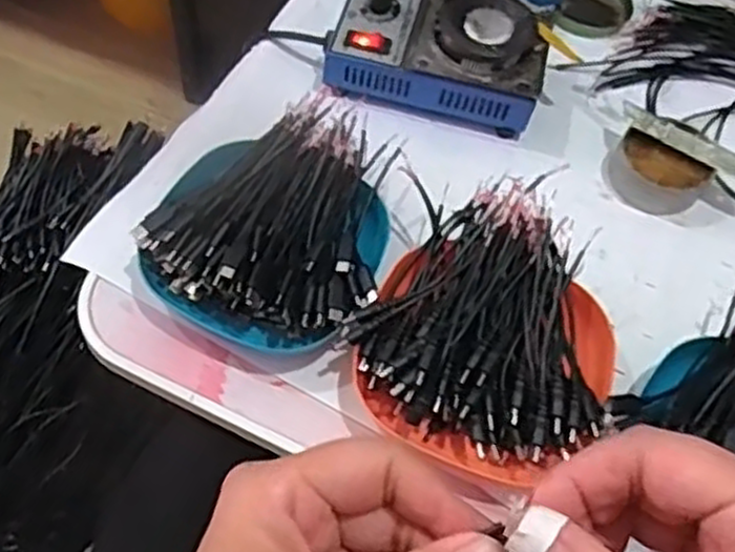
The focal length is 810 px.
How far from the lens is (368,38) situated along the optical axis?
0.570 meters

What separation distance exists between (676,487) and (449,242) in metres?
0.271

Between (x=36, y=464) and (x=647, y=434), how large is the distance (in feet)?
1.769

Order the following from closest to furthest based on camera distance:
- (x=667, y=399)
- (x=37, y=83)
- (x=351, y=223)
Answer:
(x=667, y=399) < (x=351, y=223) < (x=37, y=83)

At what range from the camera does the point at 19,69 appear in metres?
1.298

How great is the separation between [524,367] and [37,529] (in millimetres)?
455

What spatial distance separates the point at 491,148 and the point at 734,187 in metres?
0.169

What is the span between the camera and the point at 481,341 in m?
0.455

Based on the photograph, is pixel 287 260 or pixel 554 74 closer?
pixel 287 260

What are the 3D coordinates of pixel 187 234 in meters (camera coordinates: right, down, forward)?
(-0.106, -0.024, 0.467)

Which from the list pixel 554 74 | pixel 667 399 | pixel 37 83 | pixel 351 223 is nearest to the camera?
pixel 667 399

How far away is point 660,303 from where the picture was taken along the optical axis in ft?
1.739

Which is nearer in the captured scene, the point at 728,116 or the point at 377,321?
the point at 377,321

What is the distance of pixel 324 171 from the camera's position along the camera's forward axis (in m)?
0.507

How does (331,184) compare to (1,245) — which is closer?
(331,184)

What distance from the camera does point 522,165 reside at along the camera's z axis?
1.902 feet

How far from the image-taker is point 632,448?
0.786ft

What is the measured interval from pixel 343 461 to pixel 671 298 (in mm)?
353

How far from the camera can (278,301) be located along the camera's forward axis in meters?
0.451

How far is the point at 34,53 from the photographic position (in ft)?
4.312

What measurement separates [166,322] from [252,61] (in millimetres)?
232

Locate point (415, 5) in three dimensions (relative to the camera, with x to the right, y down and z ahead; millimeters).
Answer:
(35, -200, 603)

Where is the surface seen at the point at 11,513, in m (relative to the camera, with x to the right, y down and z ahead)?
(-0.292, 0.195, 0.645)
